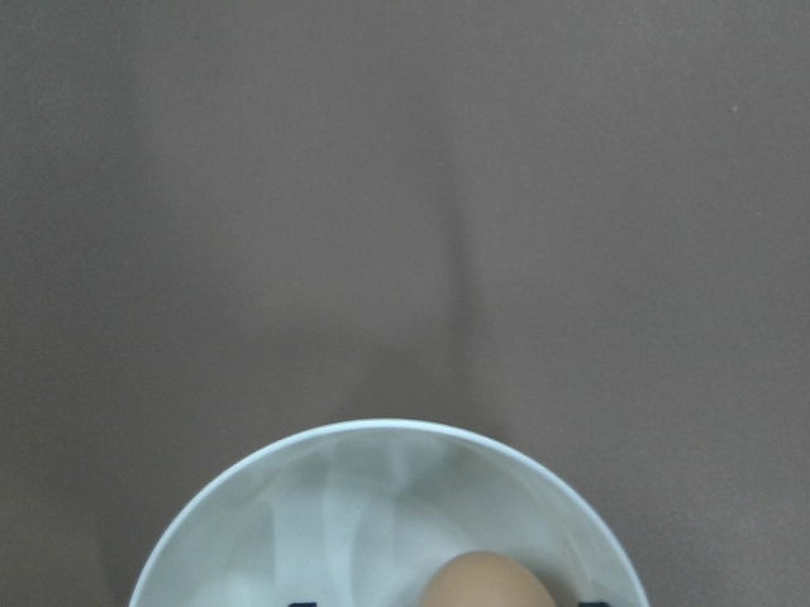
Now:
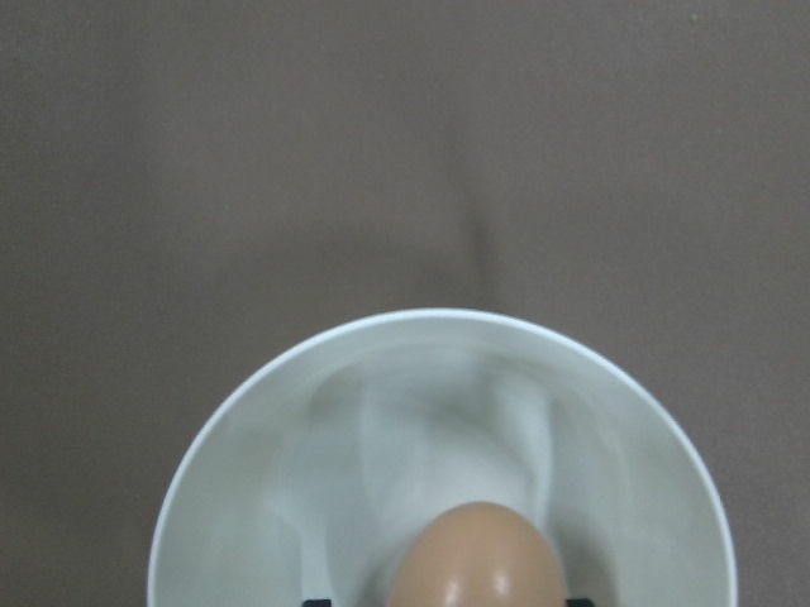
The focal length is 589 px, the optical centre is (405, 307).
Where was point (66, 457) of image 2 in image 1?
[145, 518]
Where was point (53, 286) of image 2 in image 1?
[136, 357]
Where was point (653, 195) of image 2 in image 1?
[698, 273]
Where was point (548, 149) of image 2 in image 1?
[599, 230]
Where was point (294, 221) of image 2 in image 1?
[362, 297]
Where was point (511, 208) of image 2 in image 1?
[565, 284]
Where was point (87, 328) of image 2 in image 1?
[167, 396]
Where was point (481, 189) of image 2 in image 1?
[537, 267]
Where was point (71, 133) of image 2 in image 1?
[154, 214]
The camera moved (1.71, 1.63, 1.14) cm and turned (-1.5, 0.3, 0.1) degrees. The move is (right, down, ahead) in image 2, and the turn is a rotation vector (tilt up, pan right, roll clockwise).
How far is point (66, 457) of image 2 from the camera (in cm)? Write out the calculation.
In image 1: (145, 518)
Lens distortion: small
Corrected for the turn = (145, 518) rotated by (1.5, -0.3, -0.1) degrees = (144, 502)
Disparity in x = 144 - 66 = 78 px
Pixels from centre = 144 - 405 = -261 px
Depth = (focal length * move right - pixels from centre * move ahead) / disparity = (589 * 1.71 - (-261) * 1.14) / 78 = (1007.19 - (-297.54)) / 78 = 1304.73 / 78 = 16.7 cm
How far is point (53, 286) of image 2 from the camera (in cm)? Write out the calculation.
In image 1: (136, 357)
Lens distortion: small
Corrected for the turn = (136, 357) rotated by (1.5, -0.3, -0.1) degrees = (133, 342)
Disparity in x = 133 - 53 = 80 px
Pixels from centre = 133 - 405 = -272 px
Depth = (focal length * move right - pixels from centre * move ahead) / disparity = (589 * 1.71 - (-272) * 1.14) / 80 = (1007.19 - (-310.08)) / 80 = 1317.27 / 80 = 16.5 cm
